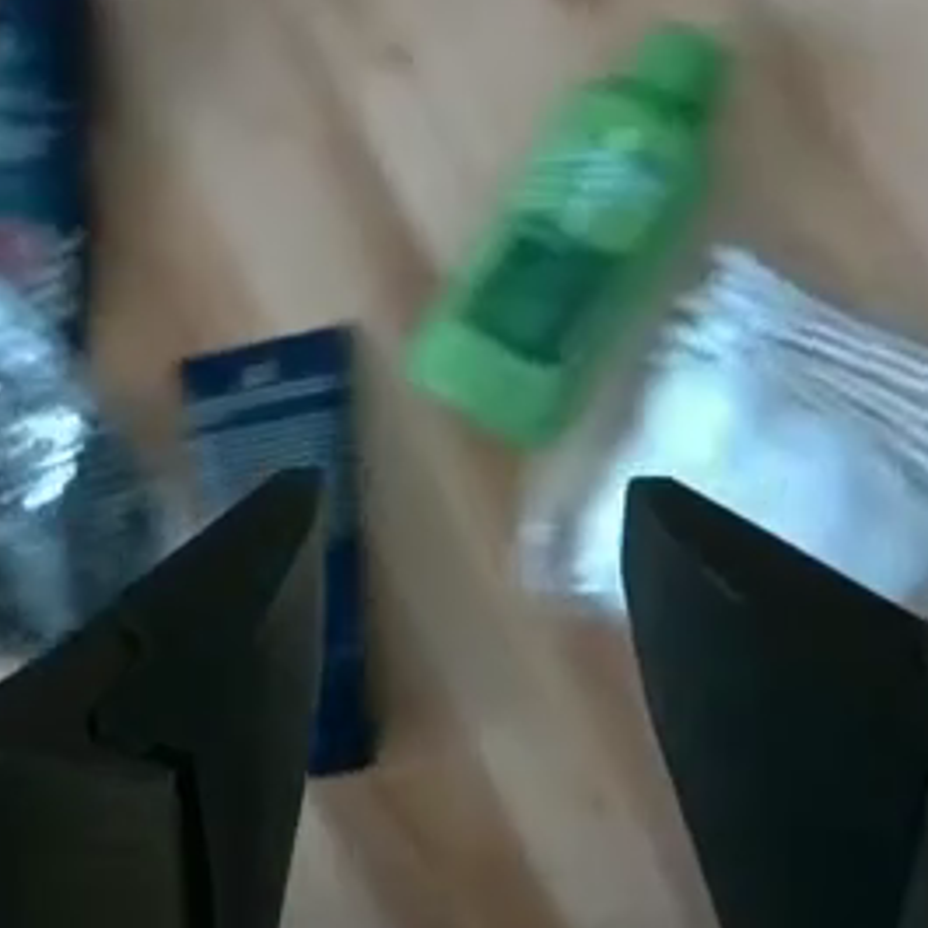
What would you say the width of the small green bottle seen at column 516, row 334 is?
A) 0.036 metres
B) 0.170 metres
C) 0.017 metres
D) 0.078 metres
A)
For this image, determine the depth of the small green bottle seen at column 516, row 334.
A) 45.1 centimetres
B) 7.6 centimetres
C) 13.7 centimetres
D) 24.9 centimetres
D)
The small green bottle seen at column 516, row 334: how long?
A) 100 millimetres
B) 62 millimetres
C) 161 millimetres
A)
